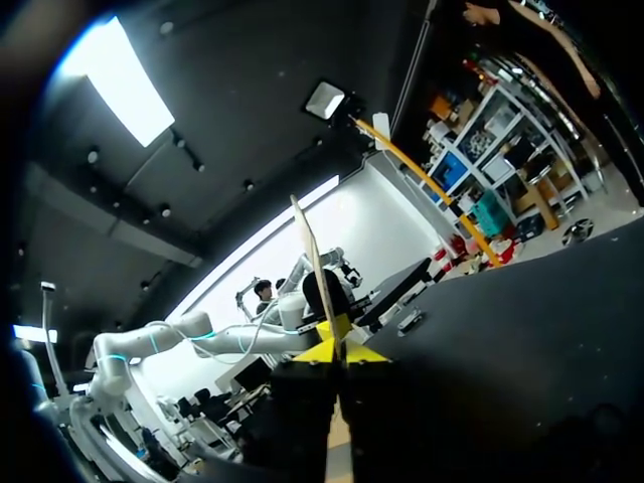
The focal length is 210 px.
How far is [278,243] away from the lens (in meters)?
3.426

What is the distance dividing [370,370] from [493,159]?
2733 millimetres

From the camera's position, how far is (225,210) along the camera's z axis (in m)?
3.240

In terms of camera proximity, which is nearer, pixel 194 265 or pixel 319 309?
pixel 319 309

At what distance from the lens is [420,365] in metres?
0.341

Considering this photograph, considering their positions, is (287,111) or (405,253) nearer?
(287,111)

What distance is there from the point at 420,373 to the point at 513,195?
2.890 m

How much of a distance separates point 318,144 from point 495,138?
284.3cm

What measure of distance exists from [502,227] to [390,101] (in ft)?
8.259

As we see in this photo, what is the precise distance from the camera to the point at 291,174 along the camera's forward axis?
359.4 centimetres

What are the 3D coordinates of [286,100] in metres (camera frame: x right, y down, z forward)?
(-0.657, -2.050, 2.103)

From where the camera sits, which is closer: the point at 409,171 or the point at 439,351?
the point at 439,351

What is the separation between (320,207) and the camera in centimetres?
358.7

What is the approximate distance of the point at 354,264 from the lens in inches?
133.51

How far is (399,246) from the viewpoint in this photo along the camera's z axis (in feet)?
11.410

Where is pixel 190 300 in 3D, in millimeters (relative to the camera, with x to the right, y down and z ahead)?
(-2563, 730, 2997)

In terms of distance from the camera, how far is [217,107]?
5.172 ft
